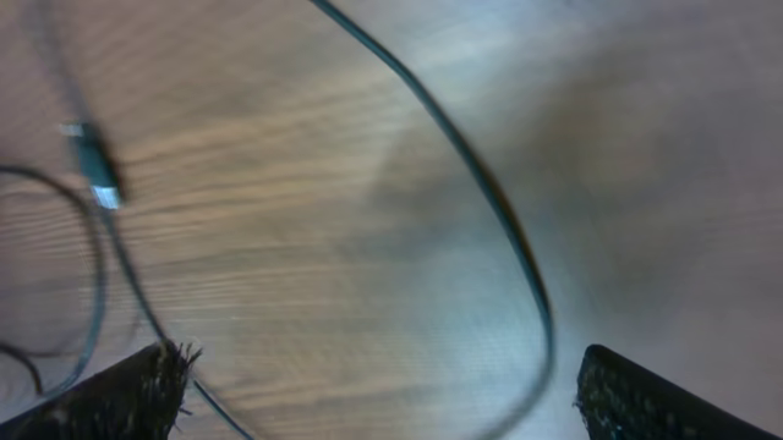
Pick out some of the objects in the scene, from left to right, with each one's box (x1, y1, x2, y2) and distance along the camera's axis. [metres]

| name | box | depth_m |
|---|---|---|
| black cable connector | [60, 122, 122, 210] | 0.234 |
| black cable | [99, 209, 253, 440] | 0.264 |
| black cable | [311, 0, 555, 438] | 0.175 |

